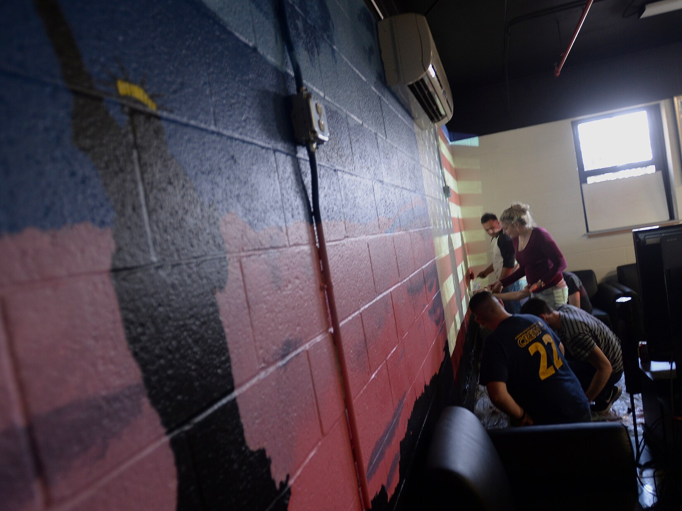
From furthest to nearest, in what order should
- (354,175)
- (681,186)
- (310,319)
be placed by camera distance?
(681,186)
(354,175)
(310,319)

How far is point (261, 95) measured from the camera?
1.00 m

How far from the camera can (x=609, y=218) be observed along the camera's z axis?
524cm

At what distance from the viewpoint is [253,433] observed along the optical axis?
780 millimetres

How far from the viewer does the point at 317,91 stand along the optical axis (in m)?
1.30

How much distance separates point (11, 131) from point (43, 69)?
9cm

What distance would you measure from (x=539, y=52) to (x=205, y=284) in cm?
496

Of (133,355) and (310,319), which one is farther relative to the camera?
(310,319)

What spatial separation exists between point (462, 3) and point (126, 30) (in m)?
3.31

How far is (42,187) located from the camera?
0.48m

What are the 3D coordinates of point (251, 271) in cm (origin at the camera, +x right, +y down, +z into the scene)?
(-17, 3, 85)

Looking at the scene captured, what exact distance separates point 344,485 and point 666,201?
554 centimetres

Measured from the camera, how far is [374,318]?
5.01ft

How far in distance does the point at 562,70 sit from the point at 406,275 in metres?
4.40

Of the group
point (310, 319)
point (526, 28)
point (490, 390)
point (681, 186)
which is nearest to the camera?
point (310, 319)

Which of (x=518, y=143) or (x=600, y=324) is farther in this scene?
(x=518, y=143)

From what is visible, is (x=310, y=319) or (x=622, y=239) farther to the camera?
(x=622, y=239)

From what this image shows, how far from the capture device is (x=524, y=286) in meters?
4.51

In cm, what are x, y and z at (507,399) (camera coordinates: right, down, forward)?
(81, 71, 226)

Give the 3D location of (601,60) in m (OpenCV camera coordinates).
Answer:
(2.88, -2.16, 5.12)

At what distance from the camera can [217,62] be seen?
85 cm

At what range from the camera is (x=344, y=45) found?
1.63 metres

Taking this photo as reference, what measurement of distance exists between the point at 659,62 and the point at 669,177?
1.23 m
